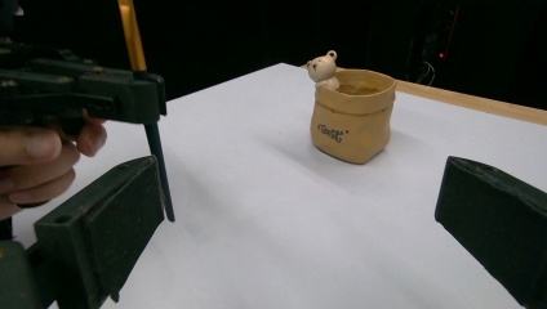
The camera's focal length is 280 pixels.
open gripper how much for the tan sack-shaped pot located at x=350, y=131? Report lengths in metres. 0.074 m.
